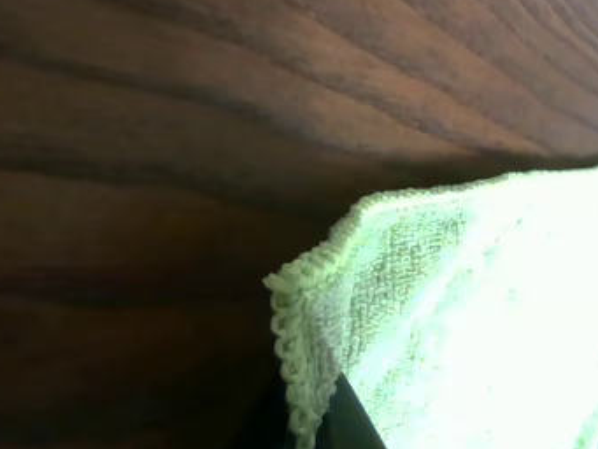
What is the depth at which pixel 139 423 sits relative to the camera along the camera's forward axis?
8.6cm

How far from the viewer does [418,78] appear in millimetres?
121

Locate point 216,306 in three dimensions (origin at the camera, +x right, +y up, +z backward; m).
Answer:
(-0.013, -0.013, -0.092)

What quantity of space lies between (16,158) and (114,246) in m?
0.018

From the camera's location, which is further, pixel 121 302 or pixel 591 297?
pixel 591 297

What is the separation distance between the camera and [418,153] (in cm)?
12.8

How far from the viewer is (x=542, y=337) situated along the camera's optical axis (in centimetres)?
20.6

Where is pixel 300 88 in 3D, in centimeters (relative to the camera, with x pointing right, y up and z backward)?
(0.0, 2.3, -9.5)

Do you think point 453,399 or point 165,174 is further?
point 453,399

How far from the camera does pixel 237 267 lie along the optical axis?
0.094 metres

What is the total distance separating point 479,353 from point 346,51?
4.09 inches

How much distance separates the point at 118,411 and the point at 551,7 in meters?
0.161

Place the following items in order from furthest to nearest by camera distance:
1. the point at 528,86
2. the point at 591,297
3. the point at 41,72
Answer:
the point at 591,297 → the point at 528,86 → the point at 41,72

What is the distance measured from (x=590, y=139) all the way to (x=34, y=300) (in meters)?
0.220

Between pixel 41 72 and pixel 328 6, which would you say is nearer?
pixel 41 72

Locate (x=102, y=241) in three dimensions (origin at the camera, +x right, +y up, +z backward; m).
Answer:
(-0.026, -0.002, -0.074)

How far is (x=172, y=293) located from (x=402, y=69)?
2.60 inches

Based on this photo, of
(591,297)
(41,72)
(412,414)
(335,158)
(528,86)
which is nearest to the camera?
(41,72)

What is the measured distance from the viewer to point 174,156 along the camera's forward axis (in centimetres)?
8.0

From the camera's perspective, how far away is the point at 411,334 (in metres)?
0.133

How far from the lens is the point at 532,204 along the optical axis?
0.565ft

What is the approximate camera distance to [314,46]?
0.095m
